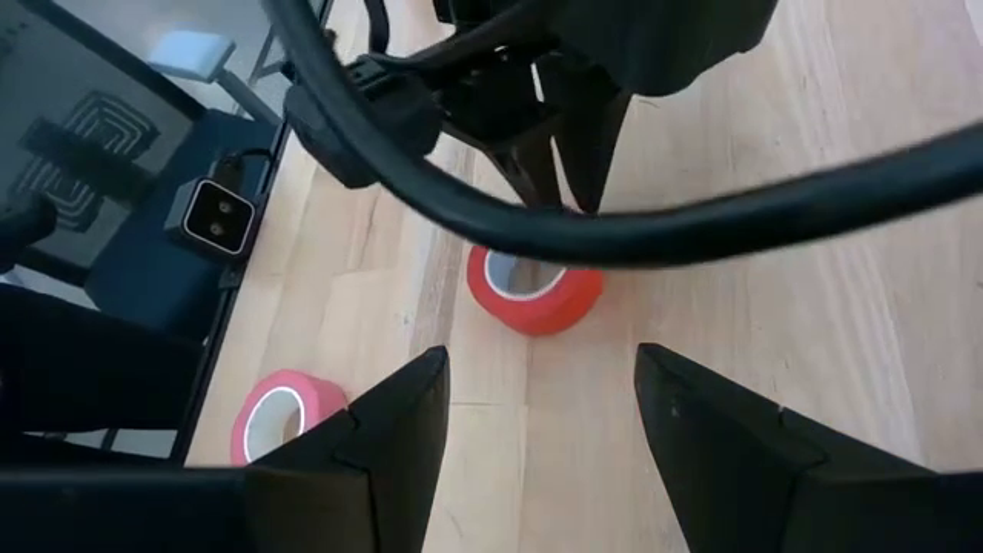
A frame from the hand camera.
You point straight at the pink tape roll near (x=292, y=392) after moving 12 centimetres left and 9 centimetres down.
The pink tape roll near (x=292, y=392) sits 26 centimetres from the camera.
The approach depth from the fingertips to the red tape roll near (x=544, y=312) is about 10 centimetres.
